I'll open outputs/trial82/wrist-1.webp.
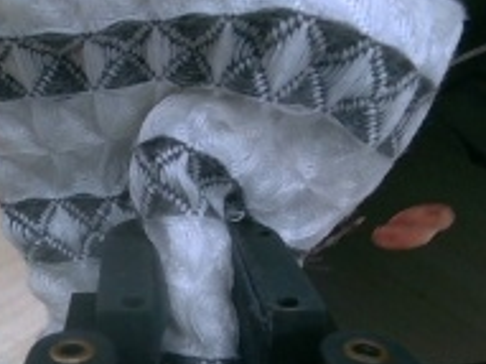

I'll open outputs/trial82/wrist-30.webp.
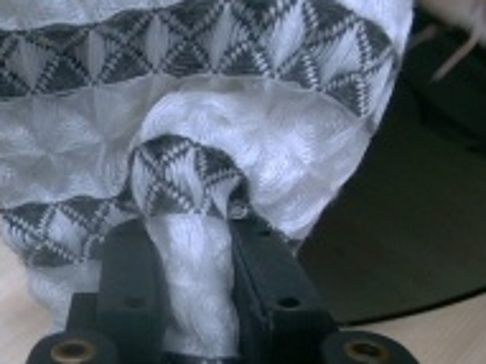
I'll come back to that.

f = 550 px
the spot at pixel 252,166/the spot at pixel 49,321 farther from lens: The spot at pixel 49,321.
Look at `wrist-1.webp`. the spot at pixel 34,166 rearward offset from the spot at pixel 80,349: 0.042 m.
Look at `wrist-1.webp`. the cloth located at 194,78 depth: 0.098 m.
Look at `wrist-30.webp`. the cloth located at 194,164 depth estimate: 0.091 m.
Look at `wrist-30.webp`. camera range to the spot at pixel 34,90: 0.094 m.
